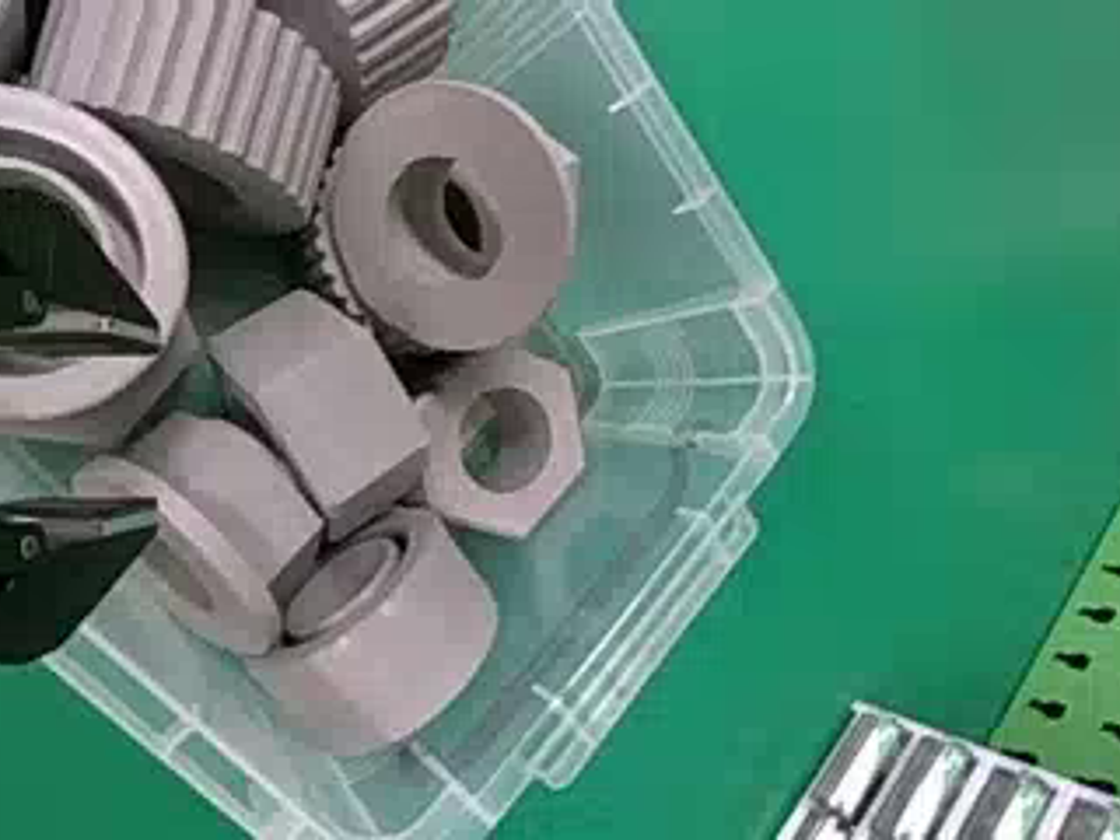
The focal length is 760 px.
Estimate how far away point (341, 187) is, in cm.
29.3
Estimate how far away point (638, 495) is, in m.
0.342
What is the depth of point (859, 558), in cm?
54.5
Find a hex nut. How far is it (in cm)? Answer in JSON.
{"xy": [309, 372], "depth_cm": 27.7}
